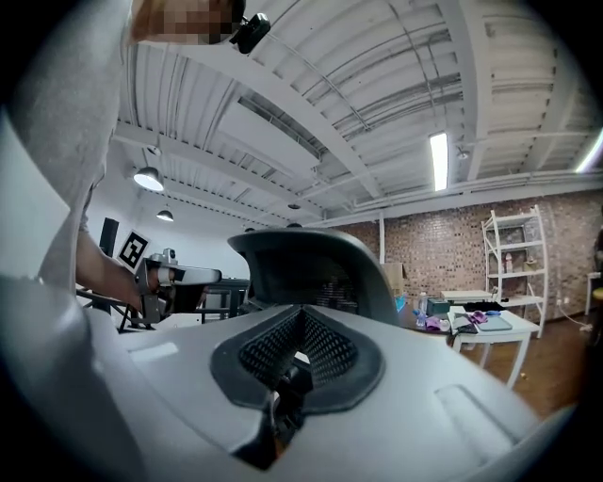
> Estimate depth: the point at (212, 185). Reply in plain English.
The camera sees the point at (212, 185) at a depth of 3.465m.
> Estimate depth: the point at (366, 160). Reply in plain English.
The camera sees the point at (366, 160) at a depth of 2.229m.
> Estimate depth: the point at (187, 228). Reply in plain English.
The camera sees the point at (187, 228) at a depth of 4.464m.
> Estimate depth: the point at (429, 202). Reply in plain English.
The camera sees the point at (429, 202) at a depth of 2.399m.
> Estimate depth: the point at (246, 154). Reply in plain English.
The camera sees the point at (246, 154) at a depth of 2.326m.
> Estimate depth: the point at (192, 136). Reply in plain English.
The camera sees the point at (192, 136) at a depth of 1.760m.
